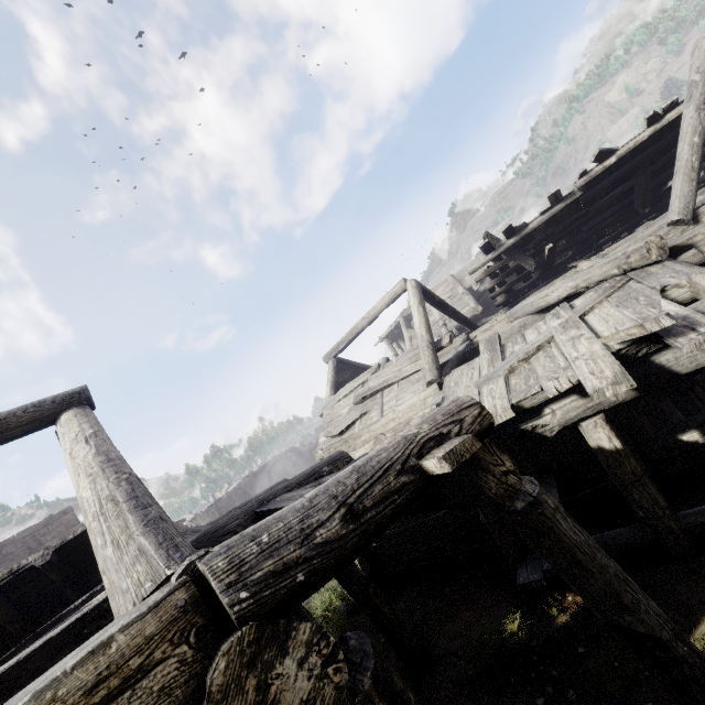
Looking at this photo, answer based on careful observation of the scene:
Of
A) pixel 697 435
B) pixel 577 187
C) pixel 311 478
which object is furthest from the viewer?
pixel 577 187

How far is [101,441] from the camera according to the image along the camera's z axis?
13.1 ft

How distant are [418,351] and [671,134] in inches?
370

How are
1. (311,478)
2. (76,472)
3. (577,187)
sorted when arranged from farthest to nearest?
1. (577,187)
2. (311,478)
3. (76,472)

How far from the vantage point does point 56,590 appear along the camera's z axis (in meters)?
7.03

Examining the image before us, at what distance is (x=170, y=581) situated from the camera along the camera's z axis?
69.5 inches

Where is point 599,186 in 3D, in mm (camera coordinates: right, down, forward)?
(7662, -5137, 10922)

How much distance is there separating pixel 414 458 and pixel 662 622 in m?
2.52

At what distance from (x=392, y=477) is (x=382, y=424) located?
24.4ft

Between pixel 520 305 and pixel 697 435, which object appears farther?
pixel 520 305

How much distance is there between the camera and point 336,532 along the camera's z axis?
1901mm

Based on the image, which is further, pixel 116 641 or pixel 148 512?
pixel 148 512

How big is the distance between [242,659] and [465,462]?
214cm

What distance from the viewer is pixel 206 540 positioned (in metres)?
3.49

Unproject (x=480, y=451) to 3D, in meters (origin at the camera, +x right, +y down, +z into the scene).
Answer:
(1.13, 0.87, 3.11)

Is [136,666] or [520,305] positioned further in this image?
[520,305]

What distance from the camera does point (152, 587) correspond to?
1.73m

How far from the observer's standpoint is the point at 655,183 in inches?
444

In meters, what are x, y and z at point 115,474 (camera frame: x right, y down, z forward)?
(-2.07, 1.06, 3.07)

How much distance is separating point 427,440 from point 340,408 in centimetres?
926

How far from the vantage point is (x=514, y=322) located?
1005 centimetres

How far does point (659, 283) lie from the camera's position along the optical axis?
5.49 meters

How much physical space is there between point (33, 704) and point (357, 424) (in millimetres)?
9265
